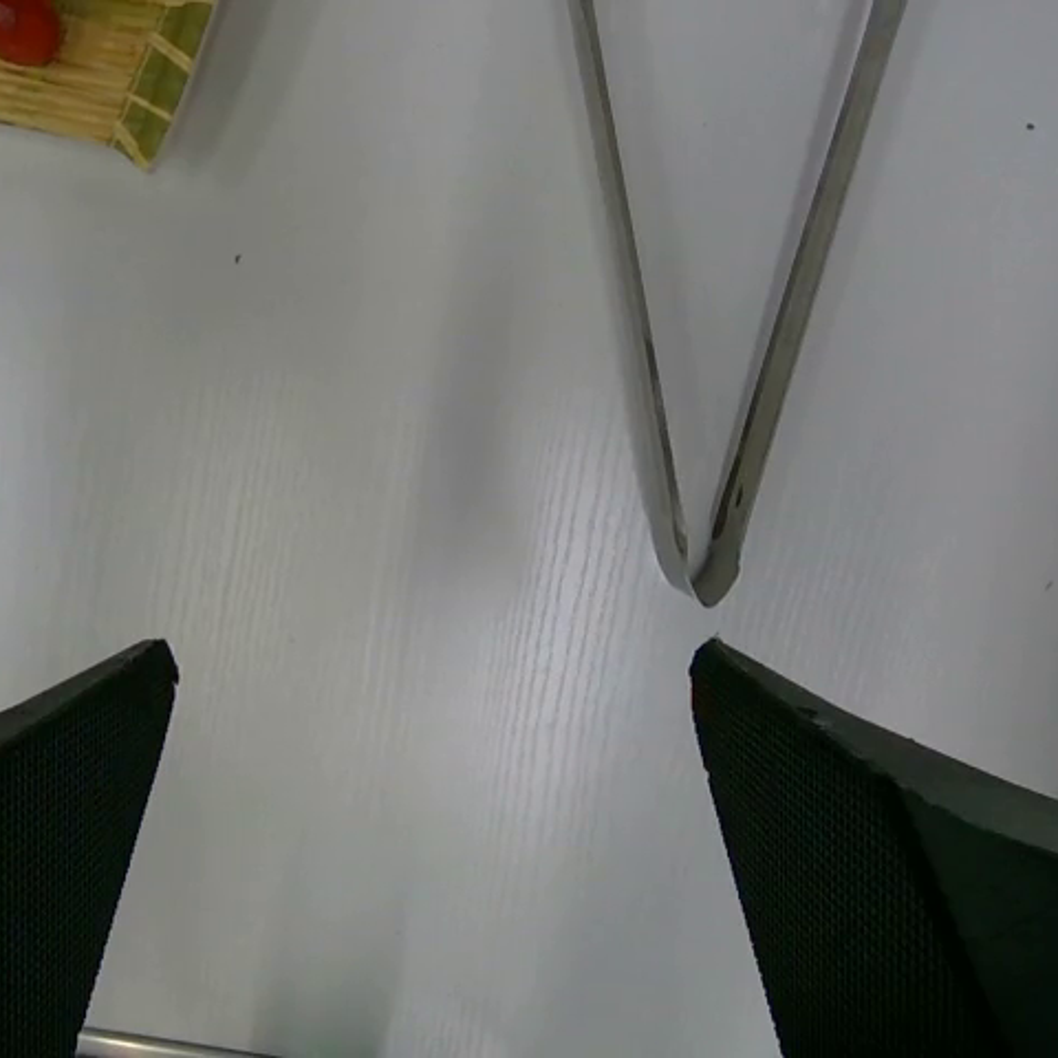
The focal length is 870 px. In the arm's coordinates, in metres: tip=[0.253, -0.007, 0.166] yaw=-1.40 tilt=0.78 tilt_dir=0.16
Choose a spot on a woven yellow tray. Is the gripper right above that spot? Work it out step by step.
Woven yellow tray: at (111, 89)
Going straight down, the gripper lands at: (423, 550)
Offset right in the image ≈ -0.096 m
Offset up in the image ≈ 0.142 m
Image right, in the arm's axes = (cos(yaw), sin(yaw)) = (cos(-1.40), sin(-1.40)) = (0.170, -0.985)
Image up, in the arm's axes = (-sin(yaw), cos(yaw)) = (0.985, 0.170)
Move = offset right × image right + offset up × image up = -0.096 × (0.170, -0.985) + 0.142 × (0.985, 0.170) = (0.124, 0.119) m
Goal = tip + move = (0.253, -0.007) + (0.124, 0.119) = (0.377, 0.112) m
Length of the move = √(0.124² + 0.119²) = 0.172 m
Lined up (within 0.02 m)? 0.172 ≥ 0.02, so no
